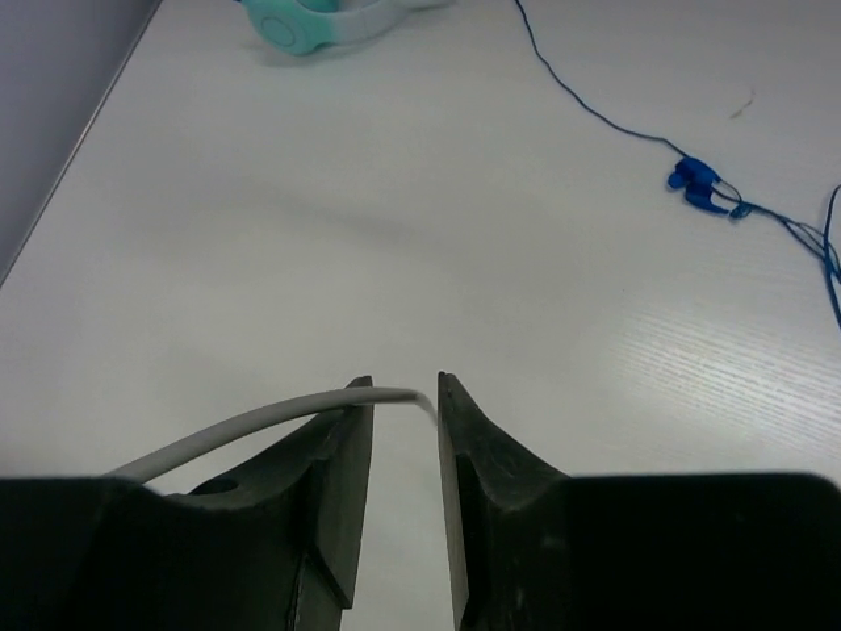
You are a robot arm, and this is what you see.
For the teal headphones near 308,20, the stationary target, which direction must the plug near 697,176 be moved horizontally in the image?
=> Left.
Quick one: in the image, is the plug near 697,176 down or up from the teal headphones near 308,20?
=> Down.
